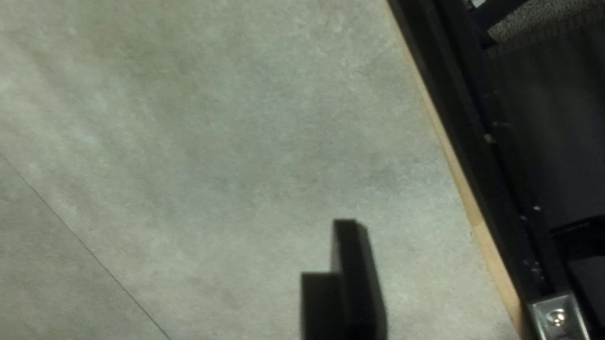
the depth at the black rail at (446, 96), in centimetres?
24.4
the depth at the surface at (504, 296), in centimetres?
29.6
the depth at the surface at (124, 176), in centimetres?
27.1
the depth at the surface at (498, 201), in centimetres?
26.9
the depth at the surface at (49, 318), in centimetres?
32.3
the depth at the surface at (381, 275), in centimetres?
29.3
